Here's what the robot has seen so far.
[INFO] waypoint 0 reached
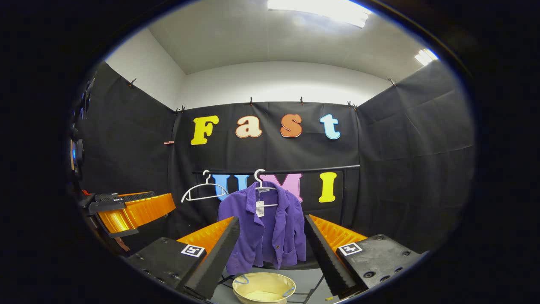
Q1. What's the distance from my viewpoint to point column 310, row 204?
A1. About 1005 mm

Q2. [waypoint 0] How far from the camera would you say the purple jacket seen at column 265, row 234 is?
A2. About 555 mm

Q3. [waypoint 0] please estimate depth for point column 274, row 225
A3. About 566 mm

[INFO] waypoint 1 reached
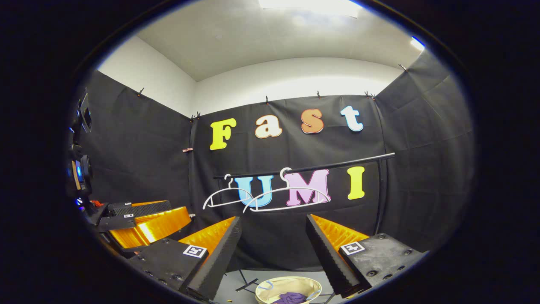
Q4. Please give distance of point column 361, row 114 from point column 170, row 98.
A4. About 2347 mm

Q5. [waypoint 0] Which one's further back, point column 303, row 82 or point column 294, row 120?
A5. Point column 303, row 82

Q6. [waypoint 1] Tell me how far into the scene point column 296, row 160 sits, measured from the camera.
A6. About 1024 mm

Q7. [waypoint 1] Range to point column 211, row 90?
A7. About 1850 mm

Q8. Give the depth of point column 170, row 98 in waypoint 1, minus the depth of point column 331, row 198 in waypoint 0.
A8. 414 mm

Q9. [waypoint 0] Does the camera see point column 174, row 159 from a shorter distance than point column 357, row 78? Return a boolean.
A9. True

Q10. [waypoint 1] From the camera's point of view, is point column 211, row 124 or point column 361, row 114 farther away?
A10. Point column 211, row 124

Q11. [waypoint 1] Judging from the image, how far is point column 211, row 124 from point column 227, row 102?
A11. About 656 mm

